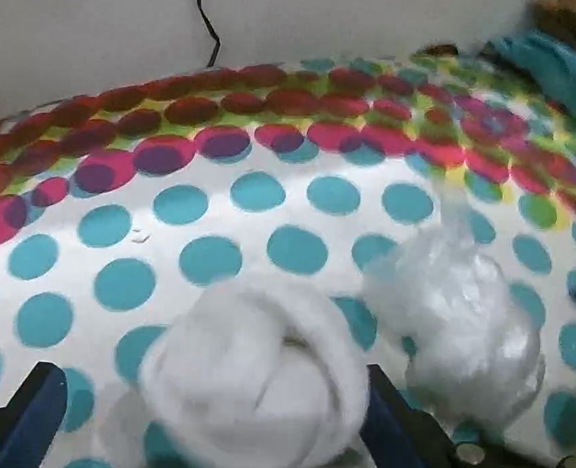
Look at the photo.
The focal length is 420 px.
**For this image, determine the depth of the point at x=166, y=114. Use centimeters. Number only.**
22

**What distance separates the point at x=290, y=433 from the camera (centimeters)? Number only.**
9

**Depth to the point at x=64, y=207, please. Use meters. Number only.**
0.17

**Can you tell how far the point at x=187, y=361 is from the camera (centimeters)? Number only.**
10

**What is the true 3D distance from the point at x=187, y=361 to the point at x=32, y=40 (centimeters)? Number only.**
22

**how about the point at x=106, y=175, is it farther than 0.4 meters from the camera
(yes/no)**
No

